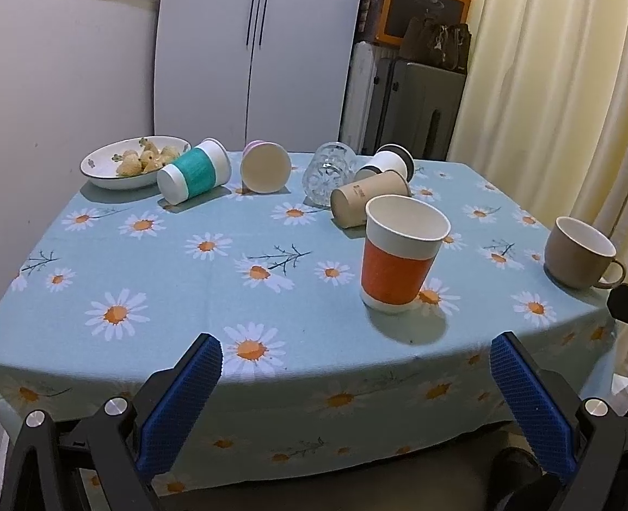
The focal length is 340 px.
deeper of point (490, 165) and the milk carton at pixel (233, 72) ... no milk carton in this image
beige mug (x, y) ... (580, 253)
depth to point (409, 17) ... 118 centimetres
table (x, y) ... (150, 293)
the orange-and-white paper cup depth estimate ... 26 centimetres
